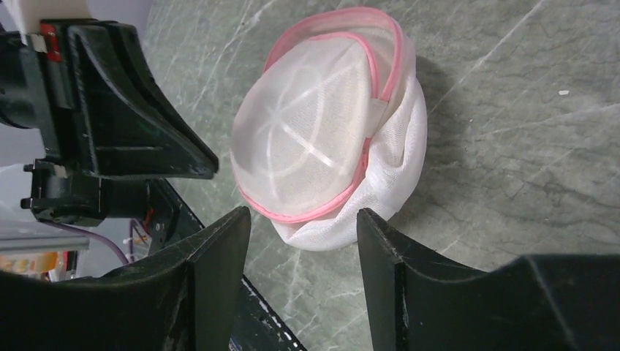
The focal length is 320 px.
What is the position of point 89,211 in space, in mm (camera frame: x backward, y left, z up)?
(-416, 299, -50)

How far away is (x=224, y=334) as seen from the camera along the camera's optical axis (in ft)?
0.35

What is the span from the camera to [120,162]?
232 millimetres

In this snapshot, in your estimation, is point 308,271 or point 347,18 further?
point 308,271

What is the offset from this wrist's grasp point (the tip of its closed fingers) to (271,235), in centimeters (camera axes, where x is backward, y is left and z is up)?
(-16.7, 3.8, -4.3)

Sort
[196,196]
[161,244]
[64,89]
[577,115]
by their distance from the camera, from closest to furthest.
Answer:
[577,115] < [64,89] < [196,196] < [161,244]

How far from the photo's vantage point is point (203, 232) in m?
0.11

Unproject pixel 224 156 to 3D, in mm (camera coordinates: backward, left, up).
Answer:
(-389, 112, 22)

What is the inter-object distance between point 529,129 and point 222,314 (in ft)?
0.61

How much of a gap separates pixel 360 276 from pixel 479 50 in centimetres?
17.8

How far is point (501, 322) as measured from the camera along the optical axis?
0.04 m

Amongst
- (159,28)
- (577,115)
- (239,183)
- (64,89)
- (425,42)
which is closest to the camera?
(577,115)

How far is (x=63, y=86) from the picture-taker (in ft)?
0.64

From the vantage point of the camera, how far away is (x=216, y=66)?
428mm

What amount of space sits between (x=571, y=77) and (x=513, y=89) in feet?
0.09

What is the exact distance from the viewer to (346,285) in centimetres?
25.2

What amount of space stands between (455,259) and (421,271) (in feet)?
0.48

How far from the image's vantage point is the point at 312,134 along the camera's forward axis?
0.693 ft

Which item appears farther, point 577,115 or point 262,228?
point 262,228

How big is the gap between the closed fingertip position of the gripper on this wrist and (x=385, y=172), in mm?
59

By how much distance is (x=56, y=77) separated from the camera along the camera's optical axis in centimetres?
19.2

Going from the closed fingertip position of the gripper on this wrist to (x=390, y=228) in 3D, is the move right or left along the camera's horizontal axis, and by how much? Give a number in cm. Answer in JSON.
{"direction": "right", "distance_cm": 3.2}

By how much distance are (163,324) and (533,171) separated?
0.635ft

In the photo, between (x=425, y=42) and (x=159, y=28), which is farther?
(x=159, y=28)

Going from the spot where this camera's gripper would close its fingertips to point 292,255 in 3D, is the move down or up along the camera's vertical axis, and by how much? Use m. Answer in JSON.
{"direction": "down", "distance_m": 0.057}

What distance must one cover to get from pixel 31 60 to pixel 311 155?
0.572 feet

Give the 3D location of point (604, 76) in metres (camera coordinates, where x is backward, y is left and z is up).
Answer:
(-0.161, -0.148, 0.050)
